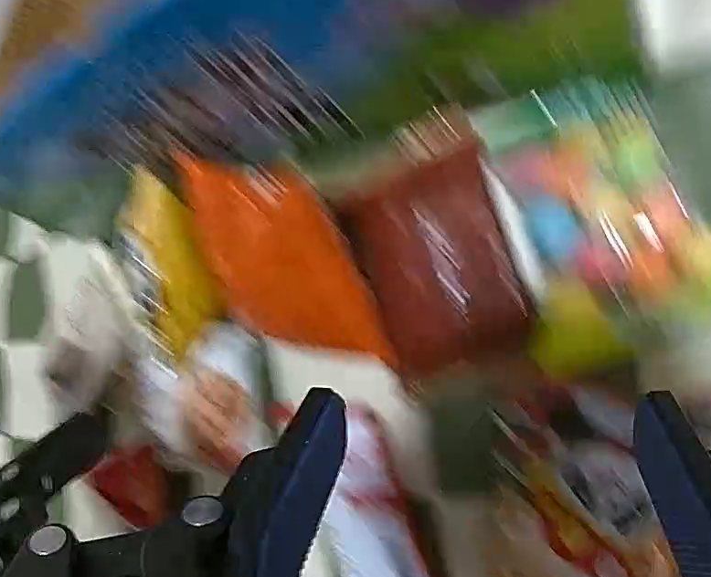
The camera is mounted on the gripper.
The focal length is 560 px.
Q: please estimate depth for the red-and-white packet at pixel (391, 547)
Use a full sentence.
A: From where the picture was taken, the red-and-white packet at pixel (391, 547) is about 20.4 cm away.
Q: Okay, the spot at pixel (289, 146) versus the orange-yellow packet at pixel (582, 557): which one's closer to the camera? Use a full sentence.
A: Between the spot at pixel (289, 146) and the orange-yellow packet at pixel (582, 557), the lens is nearest to the orange-yellow packet at pixel (582, 557).
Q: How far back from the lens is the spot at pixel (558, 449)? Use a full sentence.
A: Relative to the camera, the spot at pixel (558, 449) sits at a depth of 17.3 cm.
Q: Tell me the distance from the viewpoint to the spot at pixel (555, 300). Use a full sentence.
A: The camera depth at the spot at pixel (555, 300) is 17.4 cm.
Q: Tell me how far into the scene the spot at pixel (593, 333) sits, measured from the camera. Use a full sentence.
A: Along the camera's viewing axis, the spot at pixel (593, 333) is 16.8 cm out.
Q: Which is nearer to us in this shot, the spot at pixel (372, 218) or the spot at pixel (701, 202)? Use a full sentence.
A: In the depth comparison of the spot at pixel (372, 218) and the spot at pixel (701, 202), the closer one is the spot at pixel (701, 202).
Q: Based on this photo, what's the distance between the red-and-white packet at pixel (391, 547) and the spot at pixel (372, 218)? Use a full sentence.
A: In the real scene, the red-and-white packet at pixel (391, 547) and the spot at pixel (372, 218) are separated by 12.5 cm, point to point.
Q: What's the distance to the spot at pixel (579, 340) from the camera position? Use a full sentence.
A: From the lens, the spot at pixel (579, 340) is about 17.0 cm away.
